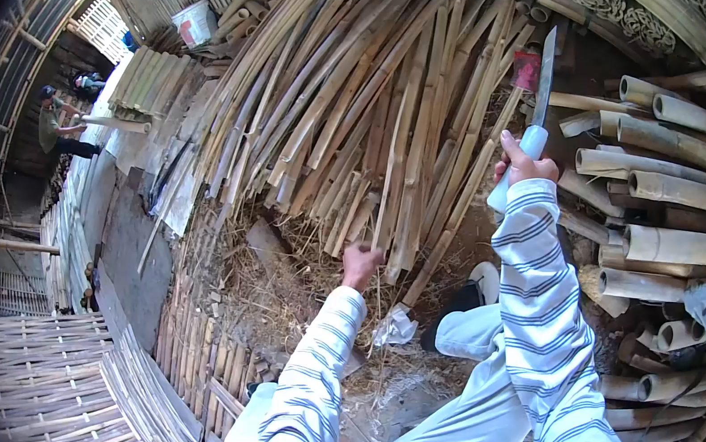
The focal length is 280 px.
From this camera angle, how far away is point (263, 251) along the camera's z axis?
3.239 feet

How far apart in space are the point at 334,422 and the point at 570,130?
0.889 metres

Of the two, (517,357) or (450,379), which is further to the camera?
(450,379)

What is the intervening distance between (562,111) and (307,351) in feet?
2.911

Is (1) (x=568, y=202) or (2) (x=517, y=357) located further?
(1) (x=568, y=202)

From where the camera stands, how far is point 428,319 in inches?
29.76

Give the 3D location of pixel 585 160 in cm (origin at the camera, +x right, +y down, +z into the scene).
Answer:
(45.2, -12.6, 39.3)

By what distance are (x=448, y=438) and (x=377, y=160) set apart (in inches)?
24.55

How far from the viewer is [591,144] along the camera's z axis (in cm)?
57.8

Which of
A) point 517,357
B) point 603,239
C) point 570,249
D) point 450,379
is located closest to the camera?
point 517,357

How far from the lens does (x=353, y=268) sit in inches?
21.96

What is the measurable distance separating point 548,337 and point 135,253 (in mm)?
2021

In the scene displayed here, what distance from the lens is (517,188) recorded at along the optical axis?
265mm

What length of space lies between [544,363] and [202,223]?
1.409 meters

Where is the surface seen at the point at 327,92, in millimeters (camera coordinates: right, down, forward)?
(-71, -338, 673)

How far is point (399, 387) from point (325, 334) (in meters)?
0.523

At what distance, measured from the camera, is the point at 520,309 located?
28.4cm

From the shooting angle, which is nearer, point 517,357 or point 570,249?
point 517,357

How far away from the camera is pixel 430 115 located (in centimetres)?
67.1

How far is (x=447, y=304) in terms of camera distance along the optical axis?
72.7 centimetres

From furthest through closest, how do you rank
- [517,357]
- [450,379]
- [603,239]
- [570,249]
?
[450,379], [570,249], [603,239], [517,357]

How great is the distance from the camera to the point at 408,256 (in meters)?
0.705

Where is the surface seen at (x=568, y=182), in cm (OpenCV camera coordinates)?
(58.4, -11.4, 58.1)
